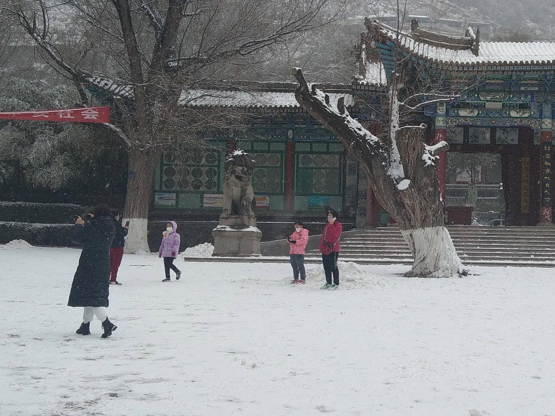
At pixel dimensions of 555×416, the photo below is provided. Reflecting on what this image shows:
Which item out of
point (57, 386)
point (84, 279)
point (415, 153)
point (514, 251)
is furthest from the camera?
point (514, 251)

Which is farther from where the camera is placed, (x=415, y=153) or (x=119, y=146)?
(x=119, y=146)

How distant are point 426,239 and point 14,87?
15501 mm

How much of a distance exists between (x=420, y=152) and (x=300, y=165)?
896cm

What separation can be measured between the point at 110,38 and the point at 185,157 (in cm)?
379

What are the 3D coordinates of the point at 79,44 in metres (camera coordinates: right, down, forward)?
(-7.29, -6.09, 30.48)

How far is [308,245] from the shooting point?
1947 cm

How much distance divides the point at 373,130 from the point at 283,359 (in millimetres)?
15410

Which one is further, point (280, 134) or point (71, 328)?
point (280, 134)

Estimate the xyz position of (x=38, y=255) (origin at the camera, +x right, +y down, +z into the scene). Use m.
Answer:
(-5.23, 1.02, 18.51)

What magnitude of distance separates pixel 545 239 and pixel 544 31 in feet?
184

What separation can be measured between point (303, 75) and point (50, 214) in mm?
11348

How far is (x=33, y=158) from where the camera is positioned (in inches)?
884

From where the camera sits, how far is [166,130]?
1865cm

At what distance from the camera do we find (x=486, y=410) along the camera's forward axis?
4.86 m

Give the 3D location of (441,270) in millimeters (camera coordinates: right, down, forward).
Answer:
(2834, 1083, 13505)

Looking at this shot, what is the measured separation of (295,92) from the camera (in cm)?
1457

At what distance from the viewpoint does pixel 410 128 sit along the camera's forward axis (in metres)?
13.7

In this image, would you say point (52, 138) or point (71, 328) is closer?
point (71, 328)

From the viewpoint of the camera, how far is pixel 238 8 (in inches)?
904

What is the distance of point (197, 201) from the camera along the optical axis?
905 inches

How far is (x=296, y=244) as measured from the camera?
481 inches

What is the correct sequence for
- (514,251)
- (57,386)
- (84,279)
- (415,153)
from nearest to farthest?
(57,386), (84,279), (415,153), (514,251)
